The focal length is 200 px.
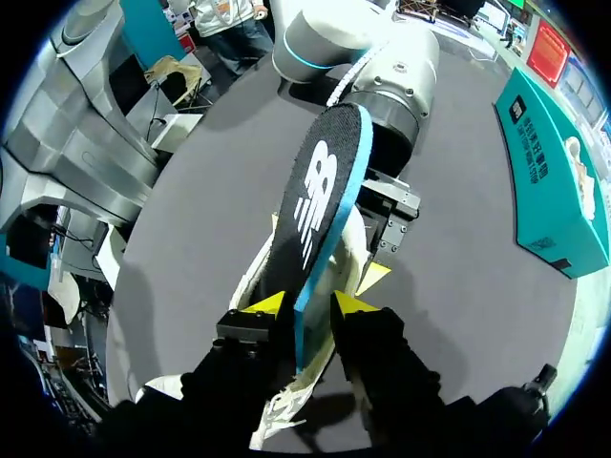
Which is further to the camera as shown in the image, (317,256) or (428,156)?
(428,156)

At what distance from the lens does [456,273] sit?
0.191 metres

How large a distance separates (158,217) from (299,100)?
0.320 metres

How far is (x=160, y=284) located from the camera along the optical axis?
0.234 m

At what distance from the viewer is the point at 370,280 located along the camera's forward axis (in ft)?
0.567

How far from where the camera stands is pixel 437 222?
0.215 m

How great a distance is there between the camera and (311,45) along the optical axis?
0.185m

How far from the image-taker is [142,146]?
50.4 centimetres

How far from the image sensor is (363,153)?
0.073 meters

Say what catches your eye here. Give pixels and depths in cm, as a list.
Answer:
- insole (320, 200): 9.2 cm

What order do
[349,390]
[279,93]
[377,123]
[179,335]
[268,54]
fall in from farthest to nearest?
[268,54] > [279,93] > [179,335] > [349,390] > [377,123]

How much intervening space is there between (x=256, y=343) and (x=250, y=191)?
0.719 feet

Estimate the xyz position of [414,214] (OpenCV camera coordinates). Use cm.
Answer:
(9.6, -0.5, 16.6)

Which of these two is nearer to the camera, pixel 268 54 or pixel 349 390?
pixel 349 390

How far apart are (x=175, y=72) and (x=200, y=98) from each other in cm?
41.9

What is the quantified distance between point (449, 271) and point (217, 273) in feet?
0.935

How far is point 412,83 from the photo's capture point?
6.07 inches

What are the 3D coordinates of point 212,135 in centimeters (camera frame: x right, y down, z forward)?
(-17.7, -15.3, 31.7)
